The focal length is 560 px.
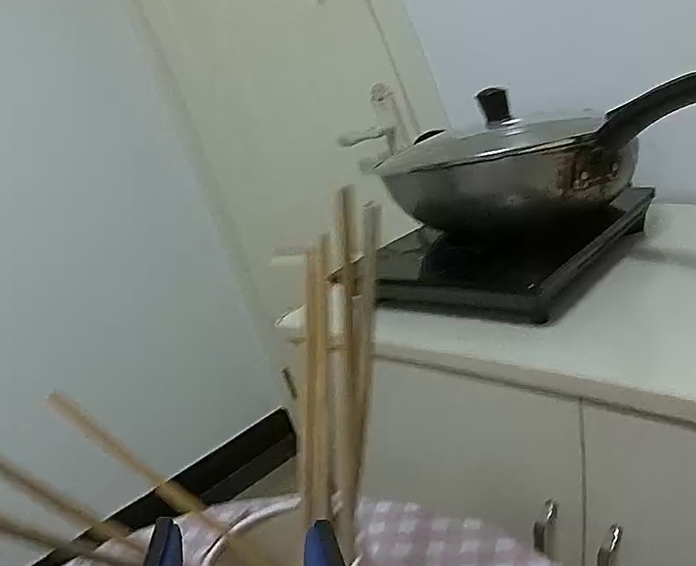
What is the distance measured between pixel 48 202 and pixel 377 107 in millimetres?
987

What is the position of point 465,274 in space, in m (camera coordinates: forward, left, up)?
(0.537, -0.113, 0.010)

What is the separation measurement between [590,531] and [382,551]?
0.646 feet

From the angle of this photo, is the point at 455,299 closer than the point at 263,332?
Yes

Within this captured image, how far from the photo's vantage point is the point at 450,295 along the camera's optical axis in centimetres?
52.4

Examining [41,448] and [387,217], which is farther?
[41,448]

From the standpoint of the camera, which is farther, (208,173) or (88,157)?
(208,173)

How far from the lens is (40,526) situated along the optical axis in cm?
140.9

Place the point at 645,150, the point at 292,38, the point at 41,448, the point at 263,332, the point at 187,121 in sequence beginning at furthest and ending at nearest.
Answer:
the point at 263,332, the point at 187,121, the point at 41,448, the point at 292,38, the point at 645,150

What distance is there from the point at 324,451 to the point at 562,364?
0.229m

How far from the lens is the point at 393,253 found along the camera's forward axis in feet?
2.208

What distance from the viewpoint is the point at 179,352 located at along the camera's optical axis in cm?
171.2

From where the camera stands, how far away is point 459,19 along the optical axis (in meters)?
0.859

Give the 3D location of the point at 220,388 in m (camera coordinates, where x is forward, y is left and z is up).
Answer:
(1.804, 0.422, -0.346)

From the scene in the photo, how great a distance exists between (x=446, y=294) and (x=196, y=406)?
1.411m

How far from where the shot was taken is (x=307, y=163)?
1.323 meters

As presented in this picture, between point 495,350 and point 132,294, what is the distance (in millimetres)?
1387

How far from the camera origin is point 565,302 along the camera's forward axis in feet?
1.660

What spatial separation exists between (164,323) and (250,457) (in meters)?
0.567

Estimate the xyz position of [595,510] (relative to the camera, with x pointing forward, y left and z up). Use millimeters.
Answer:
(407, -213, -173)

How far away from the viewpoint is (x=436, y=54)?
36.54 inches

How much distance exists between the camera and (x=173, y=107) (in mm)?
1638

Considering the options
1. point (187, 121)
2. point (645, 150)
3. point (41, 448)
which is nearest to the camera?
point (645, 150)
